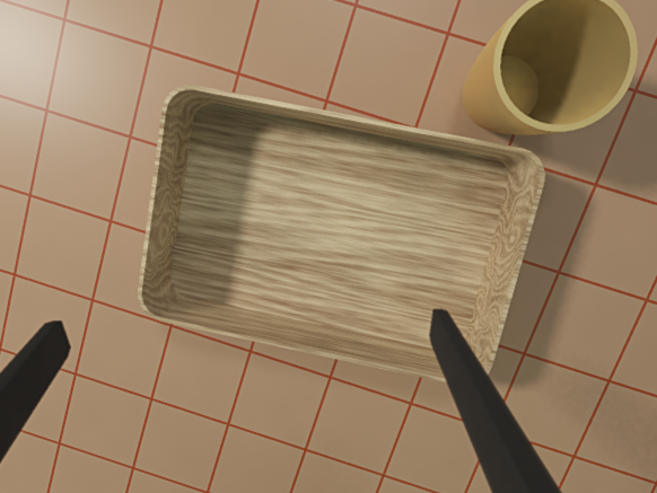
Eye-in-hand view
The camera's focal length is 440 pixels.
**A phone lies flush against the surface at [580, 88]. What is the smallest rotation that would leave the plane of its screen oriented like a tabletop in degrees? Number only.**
85

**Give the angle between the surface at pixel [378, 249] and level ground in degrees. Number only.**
0

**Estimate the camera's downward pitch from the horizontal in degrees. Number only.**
81

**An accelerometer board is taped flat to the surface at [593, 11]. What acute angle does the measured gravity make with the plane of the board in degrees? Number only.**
1

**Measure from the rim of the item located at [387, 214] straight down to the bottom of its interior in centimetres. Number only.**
4

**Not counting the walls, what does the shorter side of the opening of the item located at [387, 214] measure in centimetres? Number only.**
11

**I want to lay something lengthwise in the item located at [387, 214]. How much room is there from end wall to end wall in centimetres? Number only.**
17

